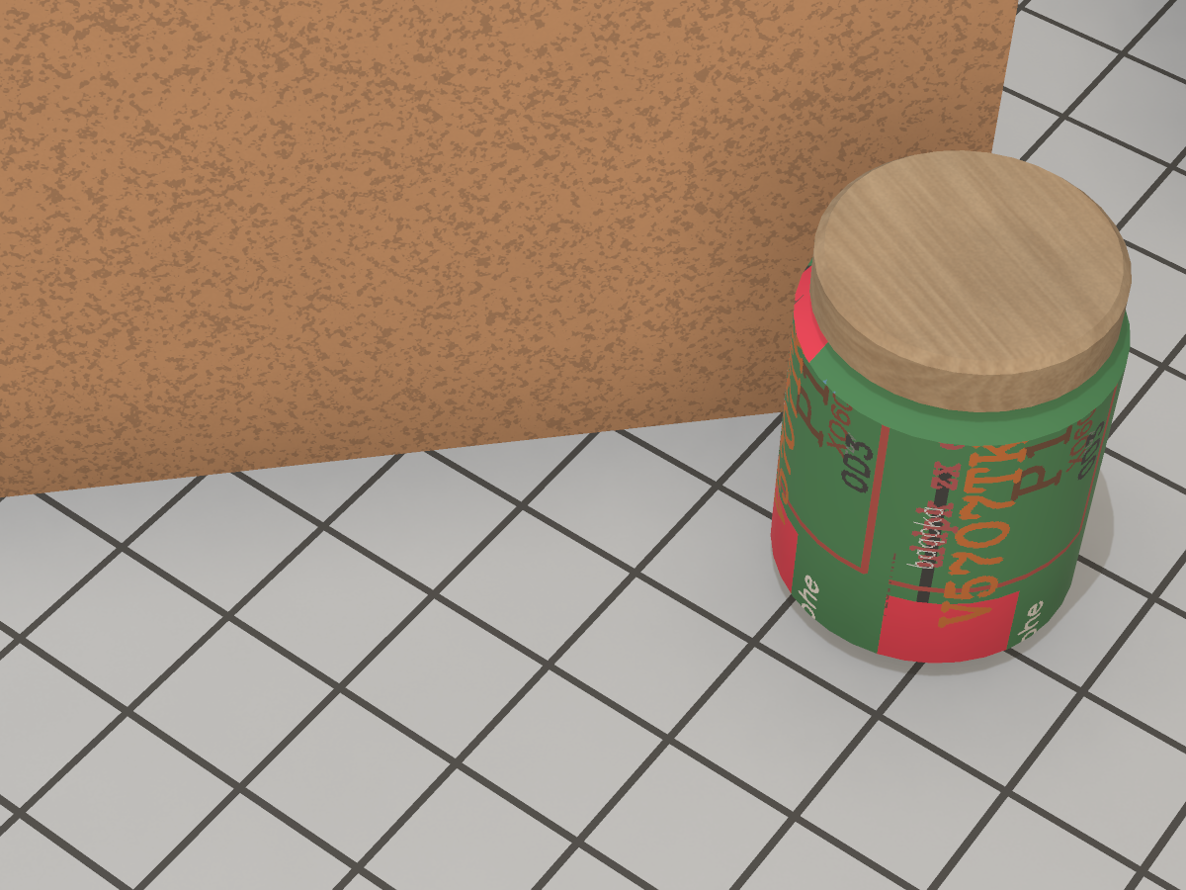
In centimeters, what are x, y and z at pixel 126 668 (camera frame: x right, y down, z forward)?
(-10.5, 5.0, 57.3)

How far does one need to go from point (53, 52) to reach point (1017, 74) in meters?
0.304

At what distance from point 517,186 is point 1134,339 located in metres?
0.179

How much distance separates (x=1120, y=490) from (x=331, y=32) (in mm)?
224

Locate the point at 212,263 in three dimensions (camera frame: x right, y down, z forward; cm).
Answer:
(-8.3, -4.0, 55.9)

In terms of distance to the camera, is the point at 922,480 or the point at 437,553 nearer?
the point at 922,480

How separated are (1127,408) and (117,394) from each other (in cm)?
24.4

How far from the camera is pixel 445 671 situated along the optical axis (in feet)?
1.883

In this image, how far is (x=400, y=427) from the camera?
23.98 inches

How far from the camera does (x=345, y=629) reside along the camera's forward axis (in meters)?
0.581

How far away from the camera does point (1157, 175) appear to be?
2.246ft

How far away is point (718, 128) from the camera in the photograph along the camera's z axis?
553 mm

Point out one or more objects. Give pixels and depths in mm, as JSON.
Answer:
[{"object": "jar", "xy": [948, 403], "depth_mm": 510}]

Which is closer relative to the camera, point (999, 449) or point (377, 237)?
point (999, 449)

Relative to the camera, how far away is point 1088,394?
1.709ft

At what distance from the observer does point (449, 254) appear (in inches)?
22.38

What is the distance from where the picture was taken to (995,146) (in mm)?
691

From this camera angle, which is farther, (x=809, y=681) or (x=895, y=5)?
(x=809, y=681)
